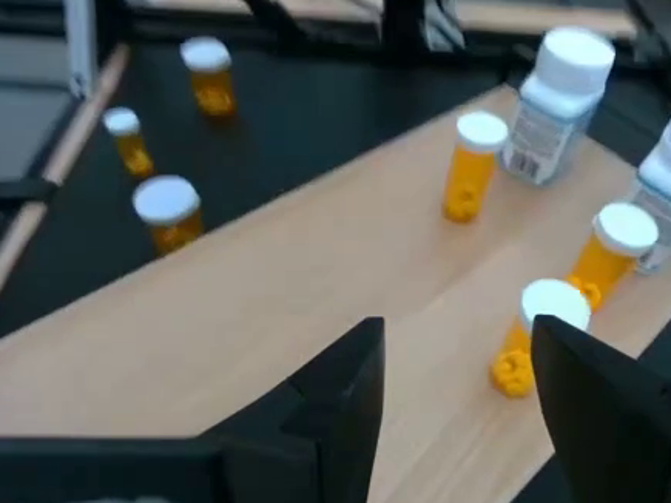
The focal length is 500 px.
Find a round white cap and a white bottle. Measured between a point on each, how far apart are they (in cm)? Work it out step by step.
Round white cap: at (549, 298), depth ≈ 18.8 cm
White bottle: at (563, 90), depth ≈ 27.0 cm
Gap across the image ≈ 10.9 cm
Depth gap = 27.0 − 18.8 = 8.2 cm
Distance = √(gap across the image² + depth gap²) = √(10.9² + 8.2²) = 13.6 cm
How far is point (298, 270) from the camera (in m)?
0.26
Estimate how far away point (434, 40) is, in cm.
65.2
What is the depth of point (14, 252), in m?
0.42
